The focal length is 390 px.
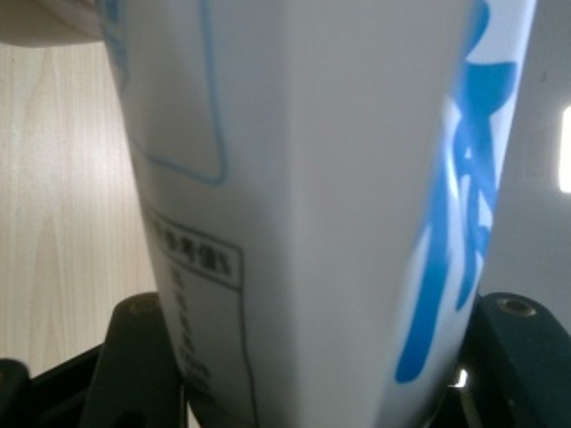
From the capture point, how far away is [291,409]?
0.055m

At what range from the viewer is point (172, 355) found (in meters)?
0.065

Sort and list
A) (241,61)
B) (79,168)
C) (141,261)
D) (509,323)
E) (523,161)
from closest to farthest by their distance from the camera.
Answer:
1. (241,61)
2. (509,323)
3. (79,168)
4. (141,261)
5. (523,161)

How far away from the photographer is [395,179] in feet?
0.157

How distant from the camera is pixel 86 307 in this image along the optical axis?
0.218m

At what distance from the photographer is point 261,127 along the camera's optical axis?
0.144 feet

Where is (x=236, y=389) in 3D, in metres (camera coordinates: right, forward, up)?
(-0.007, 0.058, -0.026)

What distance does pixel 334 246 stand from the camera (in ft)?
0.160

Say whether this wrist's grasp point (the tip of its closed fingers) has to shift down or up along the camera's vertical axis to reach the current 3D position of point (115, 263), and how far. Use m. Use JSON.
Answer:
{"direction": "down", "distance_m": 0.026}

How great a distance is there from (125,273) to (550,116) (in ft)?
4.352

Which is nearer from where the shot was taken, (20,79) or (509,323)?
(509,323)

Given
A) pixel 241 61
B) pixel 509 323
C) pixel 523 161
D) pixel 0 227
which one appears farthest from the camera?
pixel 523 161

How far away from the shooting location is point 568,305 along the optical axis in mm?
1299

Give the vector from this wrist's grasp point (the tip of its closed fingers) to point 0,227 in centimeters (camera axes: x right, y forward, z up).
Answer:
(-12.3, 4.3, 0.1)

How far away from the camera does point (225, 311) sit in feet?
0.175

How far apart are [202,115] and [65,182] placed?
0.615ft

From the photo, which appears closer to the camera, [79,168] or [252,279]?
[252,279]

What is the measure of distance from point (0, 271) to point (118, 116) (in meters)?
0.133

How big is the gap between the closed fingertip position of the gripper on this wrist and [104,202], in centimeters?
17.2

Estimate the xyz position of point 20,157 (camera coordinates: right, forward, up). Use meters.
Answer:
(-0.118, 0.167, 0.025)

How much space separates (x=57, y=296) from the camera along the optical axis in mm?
193

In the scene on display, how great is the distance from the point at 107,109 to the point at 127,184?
53 millimetres

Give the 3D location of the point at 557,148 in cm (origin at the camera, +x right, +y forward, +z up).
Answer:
(82.4, 120.0, 19.8)

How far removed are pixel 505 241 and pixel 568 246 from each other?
0.206m

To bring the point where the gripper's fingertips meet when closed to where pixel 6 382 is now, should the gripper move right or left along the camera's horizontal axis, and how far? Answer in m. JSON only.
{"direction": "left", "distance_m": 0.048}

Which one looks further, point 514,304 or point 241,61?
point 514,304

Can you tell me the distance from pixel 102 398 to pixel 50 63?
18.8 centimetres
